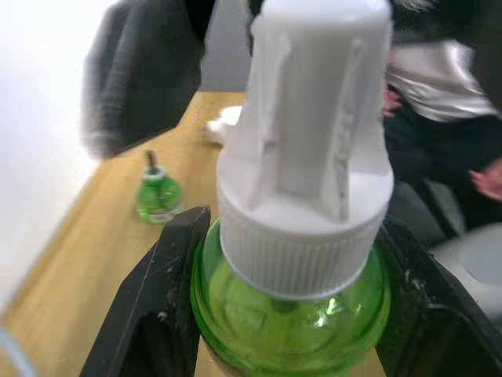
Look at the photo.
How wide do my fingers need to spread to hold the bottle at column 159, row 195 (cm)? Roughly is fine. -> 4 cm
How far off is the white cap at column 328, row 210 from whoever took this picture (cm)? Roughly is fine. -> 5 cm
longest dimension the bottle at column 159, row 195
[cm] Roughly is fine. -> 6 cm
